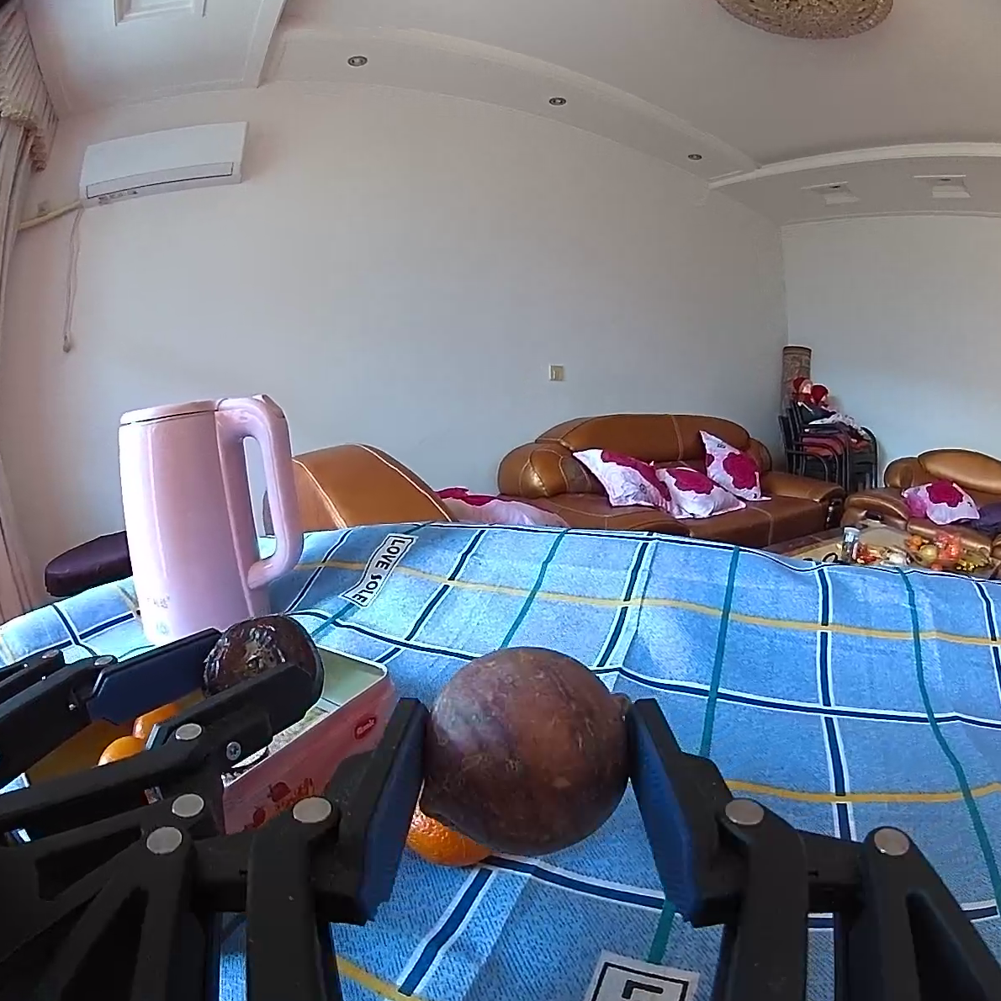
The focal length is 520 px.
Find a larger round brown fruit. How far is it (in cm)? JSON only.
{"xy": [524, 743], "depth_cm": 9.7}
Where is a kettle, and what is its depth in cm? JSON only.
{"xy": [202, 572], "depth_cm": 38.9}
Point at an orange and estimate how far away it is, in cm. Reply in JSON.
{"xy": [431, 838], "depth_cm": 18.5}
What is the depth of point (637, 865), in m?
0.192
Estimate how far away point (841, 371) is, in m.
3.447
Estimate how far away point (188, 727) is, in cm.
10.2
